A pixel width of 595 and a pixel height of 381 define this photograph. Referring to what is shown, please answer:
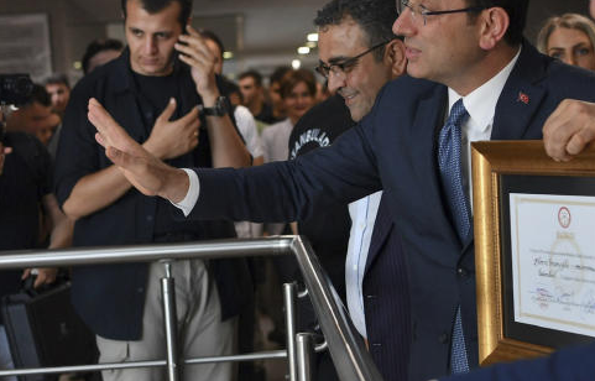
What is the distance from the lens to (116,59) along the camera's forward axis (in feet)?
11.3

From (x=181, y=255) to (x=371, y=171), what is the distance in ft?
1.98

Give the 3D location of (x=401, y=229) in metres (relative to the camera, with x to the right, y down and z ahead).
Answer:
(0.21, 0.08, 2.13)

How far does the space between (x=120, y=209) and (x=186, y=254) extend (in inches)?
25.2

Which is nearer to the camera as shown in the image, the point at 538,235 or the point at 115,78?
the point at 538,235

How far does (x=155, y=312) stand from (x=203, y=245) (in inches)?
25.0

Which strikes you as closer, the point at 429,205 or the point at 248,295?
the point at 429,205

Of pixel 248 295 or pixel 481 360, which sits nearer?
pixel 481 360

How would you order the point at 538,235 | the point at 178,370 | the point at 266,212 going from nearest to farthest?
the point at 538,235 → the point at 266,212 → the point at 178,370

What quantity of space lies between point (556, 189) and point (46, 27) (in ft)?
32.4

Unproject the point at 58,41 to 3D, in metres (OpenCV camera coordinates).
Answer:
(-2.42, -1.51, 11.08)

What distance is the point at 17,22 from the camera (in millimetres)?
10966

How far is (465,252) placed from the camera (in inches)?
77.7

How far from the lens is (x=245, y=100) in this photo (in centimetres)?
795

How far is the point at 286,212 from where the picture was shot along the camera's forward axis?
2.38 m

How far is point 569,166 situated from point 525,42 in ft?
1.74

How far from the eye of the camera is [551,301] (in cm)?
171

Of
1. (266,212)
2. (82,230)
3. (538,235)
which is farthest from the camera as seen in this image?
(82,230)

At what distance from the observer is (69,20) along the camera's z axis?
11647 millimetres

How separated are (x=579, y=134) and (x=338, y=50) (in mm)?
1481

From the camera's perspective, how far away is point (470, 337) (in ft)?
6.55

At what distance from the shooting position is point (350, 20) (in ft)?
9.86

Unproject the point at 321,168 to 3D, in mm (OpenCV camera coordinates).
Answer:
(52, -48, 2374)
